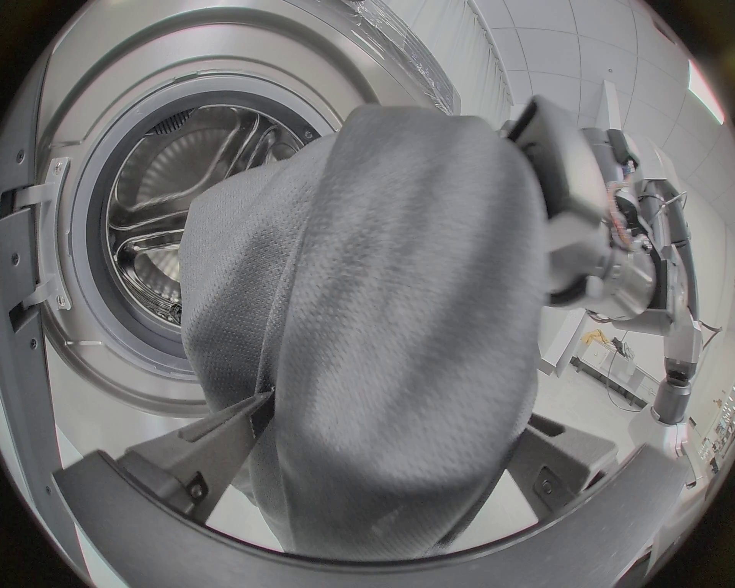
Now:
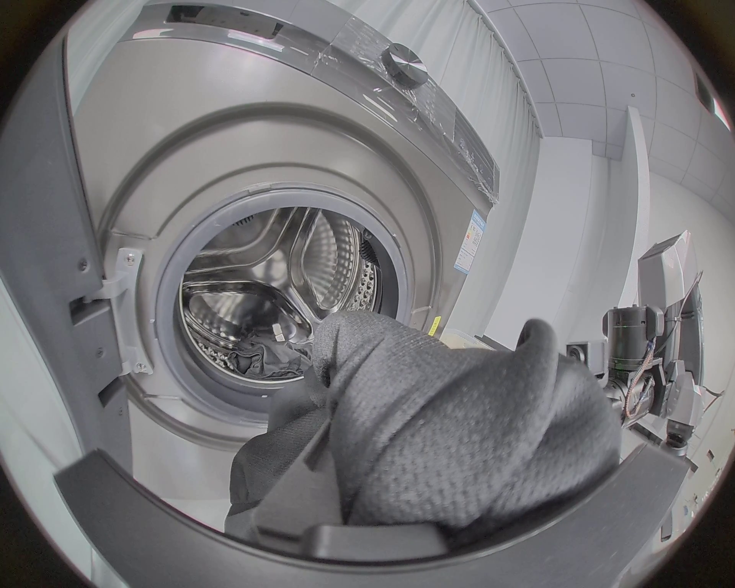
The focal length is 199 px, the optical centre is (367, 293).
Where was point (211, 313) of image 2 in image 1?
[159, 273]
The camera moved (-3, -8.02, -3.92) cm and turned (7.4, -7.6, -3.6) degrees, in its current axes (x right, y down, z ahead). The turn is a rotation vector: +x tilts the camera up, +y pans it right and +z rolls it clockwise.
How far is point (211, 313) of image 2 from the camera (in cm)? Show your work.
Match in image 1: (159, 273)
Lens distortion: too large to triangulate
Depth by eye: about 42.2 cm
